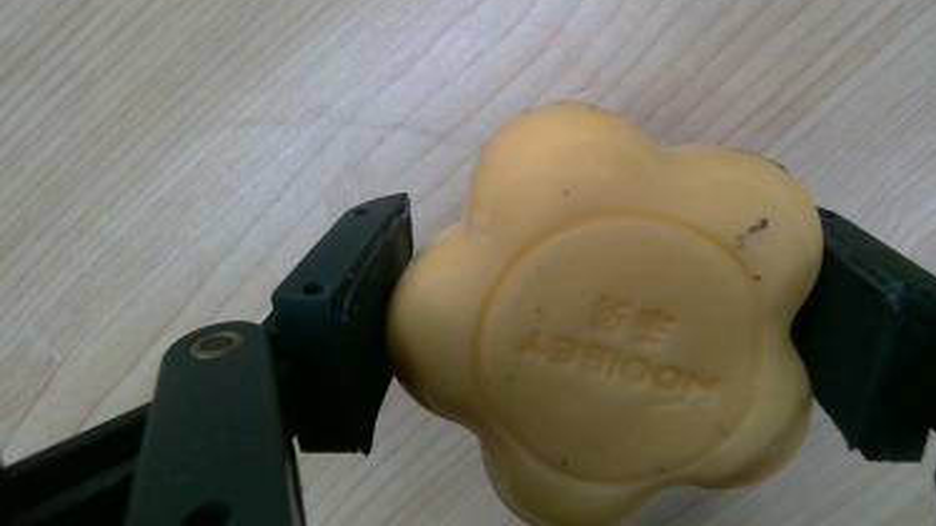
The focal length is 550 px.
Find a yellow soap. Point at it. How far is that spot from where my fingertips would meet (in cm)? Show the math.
Where the fingertips would meet: pixel (577, 261), depth ~ 11.4 cm
Yellow soap: pixel (599, 301), depth ~ 6.1 cm
Ahead = object depth - fingertip depth = 6.1 - 11.4 = -5.3 cm
Right of the fingertips ~ -0.2 cm
Down from the fingertips ~ 0.1 cm
Distance = sqrt(ahead**2 + right**2 + down**2) = sqrt((-5.3)**2 + (-0.2)**2 + 0.1**2) = 5.3 cm
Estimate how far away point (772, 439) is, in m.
0.068
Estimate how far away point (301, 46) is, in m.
0.129
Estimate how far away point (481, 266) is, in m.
0.062
